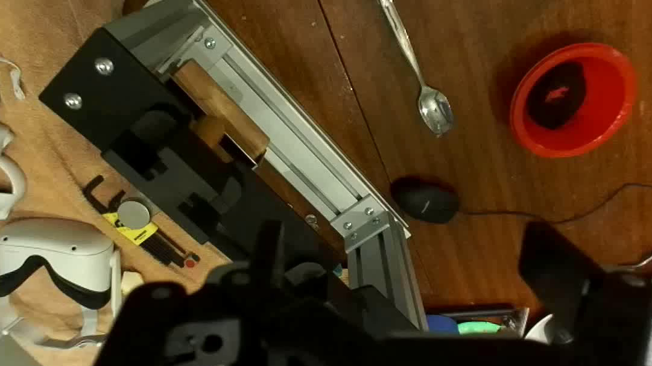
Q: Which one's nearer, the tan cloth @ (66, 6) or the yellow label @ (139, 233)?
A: The tan cloth
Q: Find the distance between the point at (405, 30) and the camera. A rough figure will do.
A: Approximately 563mm
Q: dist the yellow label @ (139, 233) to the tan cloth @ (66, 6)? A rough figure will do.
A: Approximately 327mm
